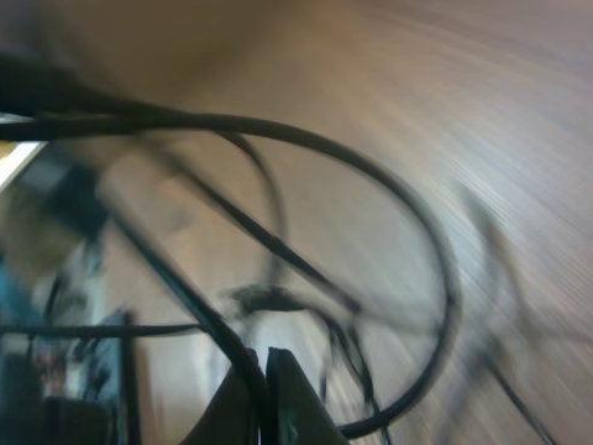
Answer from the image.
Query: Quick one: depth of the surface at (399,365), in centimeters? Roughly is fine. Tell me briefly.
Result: From the lens, the surface at (399,365) is about 28 cm away.
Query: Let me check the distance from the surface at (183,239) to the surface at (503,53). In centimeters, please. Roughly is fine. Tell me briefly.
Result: The surface at (183,239) and the surface at (503,53) are 40 cm apart.
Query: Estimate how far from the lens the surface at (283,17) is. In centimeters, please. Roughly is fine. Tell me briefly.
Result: The distance from the camera to the surface at (283,17) is 66 cm.
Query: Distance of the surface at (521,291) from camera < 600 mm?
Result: Yes.
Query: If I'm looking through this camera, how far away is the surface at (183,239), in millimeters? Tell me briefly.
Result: Along the camera's viewing axis, the surface at (183,239) is 506 mm out.
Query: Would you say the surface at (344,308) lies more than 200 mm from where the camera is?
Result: Yes.
